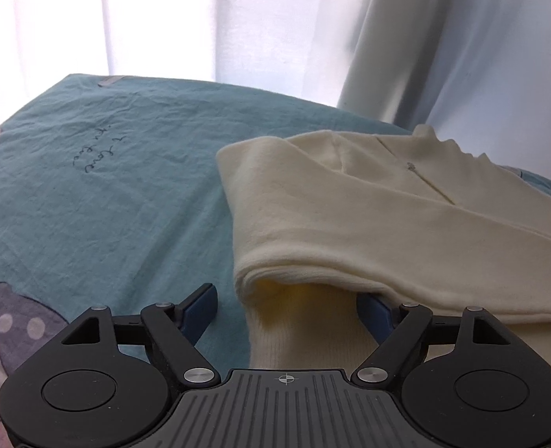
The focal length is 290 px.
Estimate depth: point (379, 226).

Somewhere near 16.0 centimetres.

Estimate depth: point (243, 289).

Somewhere near 13.0 centimetres.

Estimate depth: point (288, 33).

Somewhere near 31.7 centimetres.

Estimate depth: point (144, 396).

Somewhere near 5.2 centimetres.

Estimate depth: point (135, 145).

Somewhere near 25.1 centimetres.

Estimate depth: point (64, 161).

Somewhere near 22.8 centimetres.

